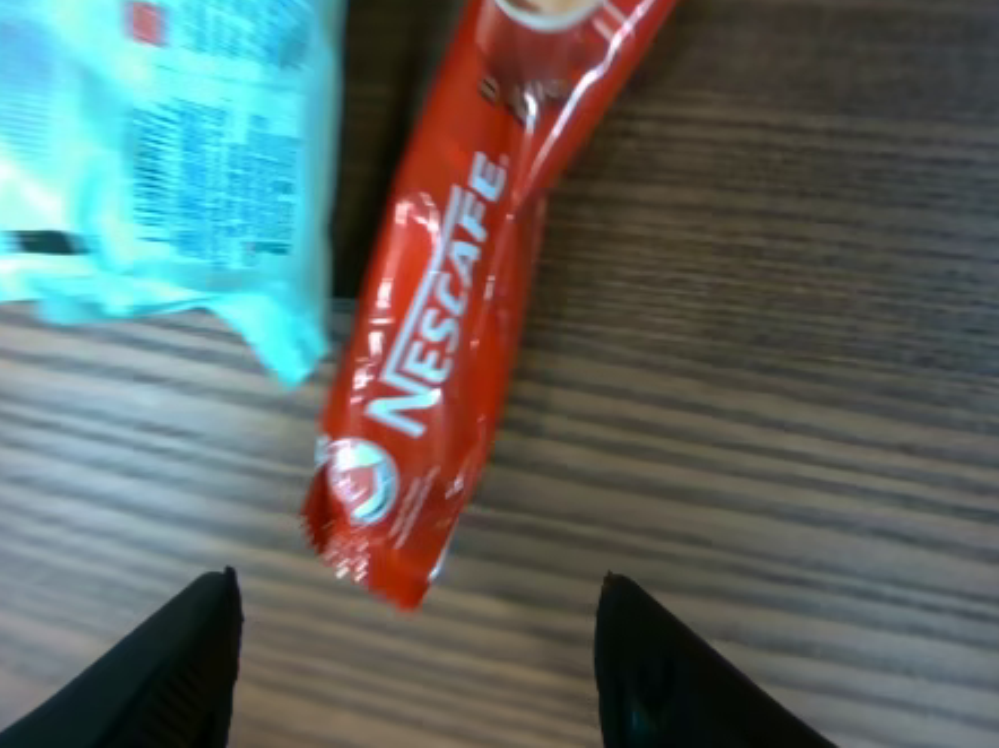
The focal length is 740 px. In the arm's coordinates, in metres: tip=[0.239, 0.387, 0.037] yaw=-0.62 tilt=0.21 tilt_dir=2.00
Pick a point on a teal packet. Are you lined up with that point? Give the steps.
Teal packet: pixel (77, 82)
Spot straight below the gripper: (444, 506)
Gap right in the image ≈ -0.050 m
Gap up in the image ≈ 0.064 m
Image right, in the arm's axes = (cos(yaw), sin(yaw)) = (cos(-0.62), sin(-0.62)) = (0.814, -0.581)
Image up, in the arm's axes = (-sin(yaw), cos(yaw)) = (0.581, 0.814)
Move = gap right × image right + gap up × image up = -0.050 × (0.814, -0.581) + 0.064 × (0.581, 0.814) = (-0.004, 0.081) m
Goal = tip + move = (0.239, 0.387) + (-0.004, 0.081) = (0.235, 0.468) m
Length of the move = √((-0.004)² + 0.081²) = 0.081 m
Lined up (within 0.02 m)? 0.081 ≥ 0.02, so no
